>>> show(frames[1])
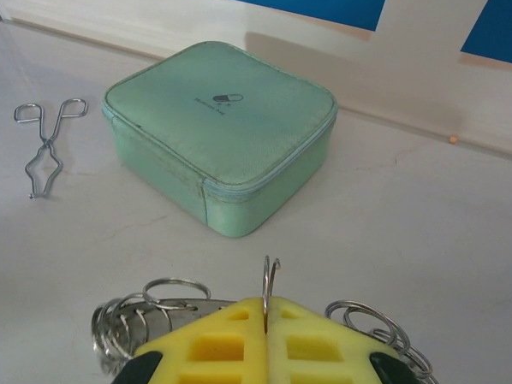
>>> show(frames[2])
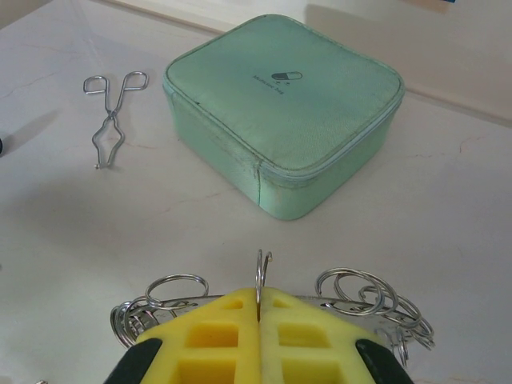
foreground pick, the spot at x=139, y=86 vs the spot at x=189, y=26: the spot at x=139, y=86
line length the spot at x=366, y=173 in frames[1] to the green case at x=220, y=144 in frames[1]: 23.0cm
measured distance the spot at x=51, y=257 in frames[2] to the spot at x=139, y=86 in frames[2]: 30.4cm
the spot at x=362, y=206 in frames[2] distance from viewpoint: 39.2cm
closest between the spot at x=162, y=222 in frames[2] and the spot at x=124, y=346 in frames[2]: the spot at x=124, y=346 in frames[2]
